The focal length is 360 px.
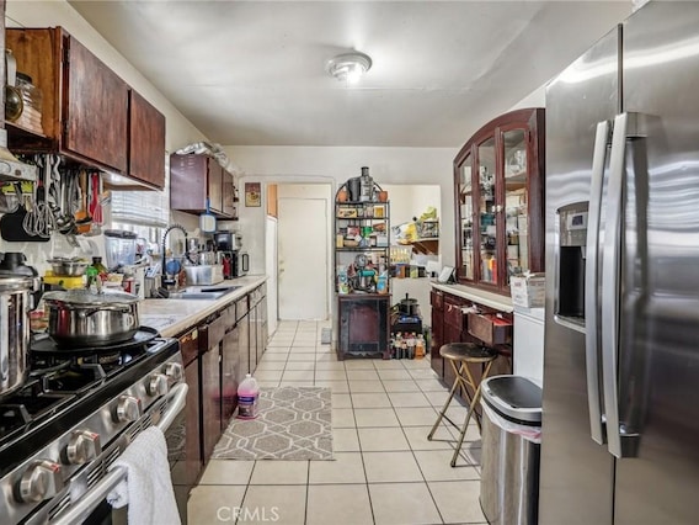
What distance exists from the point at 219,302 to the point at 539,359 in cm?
182

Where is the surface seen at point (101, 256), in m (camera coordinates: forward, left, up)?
(2.10, 1.50, 0.03)

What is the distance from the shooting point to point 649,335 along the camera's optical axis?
851 millimetres

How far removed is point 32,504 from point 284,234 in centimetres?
590

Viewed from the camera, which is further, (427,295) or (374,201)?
(427,295)

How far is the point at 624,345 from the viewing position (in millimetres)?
892

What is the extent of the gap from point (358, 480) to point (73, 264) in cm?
185

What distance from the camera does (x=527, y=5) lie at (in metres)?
2.02

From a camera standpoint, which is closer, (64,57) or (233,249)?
(64,57)

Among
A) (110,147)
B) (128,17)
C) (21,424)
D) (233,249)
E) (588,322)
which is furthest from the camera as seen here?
(233,249)

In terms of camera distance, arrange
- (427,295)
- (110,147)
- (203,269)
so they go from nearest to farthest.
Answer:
1. (110,147)
2. (203,269)
3. (427,295)

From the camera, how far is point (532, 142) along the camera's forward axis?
101 inches

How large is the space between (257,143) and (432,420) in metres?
3.70

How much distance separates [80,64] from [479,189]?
9.70ft

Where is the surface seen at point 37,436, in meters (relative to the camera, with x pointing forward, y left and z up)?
(0.66, 0.60, -0.33)

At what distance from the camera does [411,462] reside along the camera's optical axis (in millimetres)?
2182

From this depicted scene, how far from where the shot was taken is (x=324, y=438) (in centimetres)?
244

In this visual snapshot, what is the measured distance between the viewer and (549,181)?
4.22ft

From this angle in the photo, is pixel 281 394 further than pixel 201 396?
Yes

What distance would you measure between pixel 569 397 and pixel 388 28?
217 cm

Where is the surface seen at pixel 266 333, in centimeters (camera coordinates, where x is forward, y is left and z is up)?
(460, 108, -92)

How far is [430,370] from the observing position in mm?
3915

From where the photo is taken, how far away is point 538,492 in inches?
57.9
